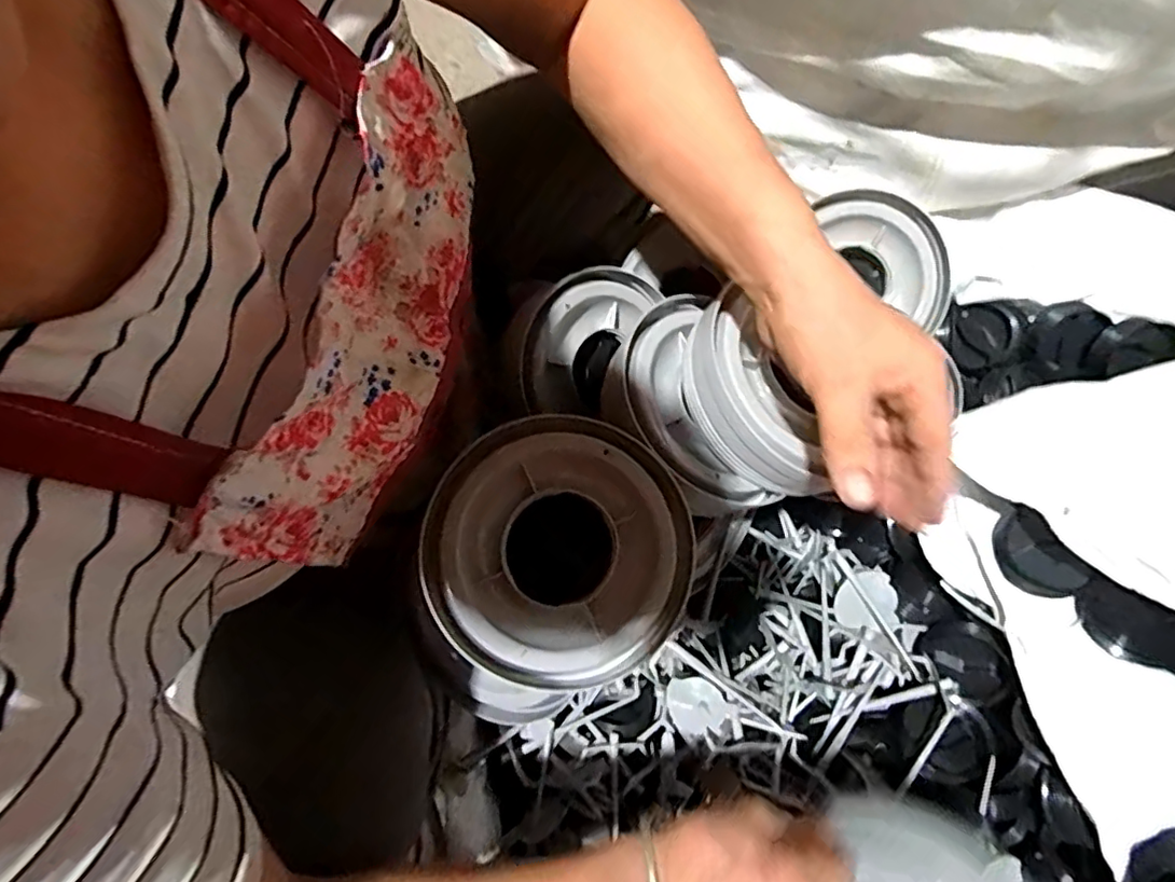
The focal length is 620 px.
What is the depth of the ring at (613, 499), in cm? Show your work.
Opposite edges: (418, 552), (694, 552)
Actual size ≈ 16.5 cm
Size in pixels = 694 − 418 = 276 px
Depth = focal length × actual size / size in pixels = 620 × 16.5 / 276 = 37.1 cm
